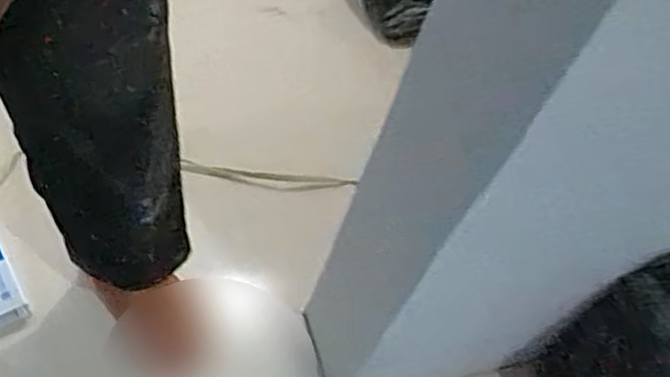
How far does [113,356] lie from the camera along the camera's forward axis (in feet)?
2.88

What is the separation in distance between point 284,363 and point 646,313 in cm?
44.2

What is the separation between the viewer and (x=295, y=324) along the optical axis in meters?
1.00

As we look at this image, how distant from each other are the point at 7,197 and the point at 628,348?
78.9cm

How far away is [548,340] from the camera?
0.87m

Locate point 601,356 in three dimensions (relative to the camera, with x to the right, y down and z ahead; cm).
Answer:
(29.8, 19.2, 82.6)

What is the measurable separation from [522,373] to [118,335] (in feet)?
1.73

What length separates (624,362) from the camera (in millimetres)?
806

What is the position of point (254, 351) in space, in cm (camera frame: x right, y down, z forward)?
(-11.1, 22.5, 93.8)

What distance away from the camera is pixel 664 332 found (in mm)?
764

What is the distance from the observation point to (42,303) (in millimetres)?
883

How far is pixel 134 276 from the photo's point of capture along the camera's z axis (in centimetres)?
77.8

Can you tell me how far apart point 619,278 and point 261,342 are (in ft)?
1.47

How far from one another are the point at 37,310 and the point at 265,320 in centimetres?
31.6

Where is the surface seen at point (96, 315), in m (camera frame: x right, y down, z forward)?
(-0.321, 0.170, 0.893)

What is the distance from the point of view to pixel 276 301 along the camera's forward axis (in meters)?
1.02

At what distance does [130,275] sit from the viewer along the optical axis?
77.6 centimetres
